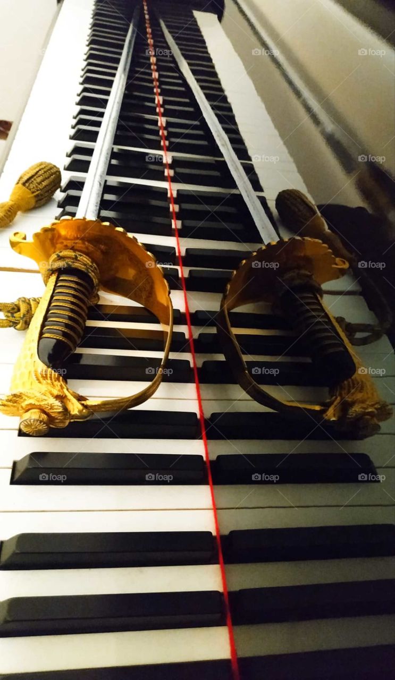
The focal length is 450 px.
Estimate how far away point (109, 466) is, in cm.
24.1
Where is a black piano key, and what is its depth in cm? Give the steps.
Position in the image: (108, 469)
Edge pixels: (12, 469), (204, 469)
Apparent span = 204 − 12 = 192 px
Physical span ≈ 10.3 cm
Depth = focal length × physical span / apparent span = 450 × 10.3 / 192 = 24.1 cm
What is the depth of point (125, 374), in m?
0.277
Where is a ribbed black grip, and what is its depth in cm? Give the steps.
Position in the image: (65, 317)
Edge pixels: (50, 367), (79, 270)
Apparent span = √((79 − 50)² + (367 − 270)²) = 101 px
Physical span ≈ 5.5 cm
Depth = focal length × physical span / apparent span = 450 × 5.5 / 101 = 24.5 cm
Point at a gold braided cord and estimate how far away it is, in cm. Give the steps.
Position in the image: (75, 264)
Edge pixels: (50, 257), (99, 280)
Apparent span = √((99 − 50)² + (280 − 257)²) = 54 px
Physical span ≈ 3.2 cm
Depth = focal length × physical span / apparent span = 450 × 3.2 / 54 = 26.7 cm
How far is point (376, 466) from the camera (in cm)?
24.2
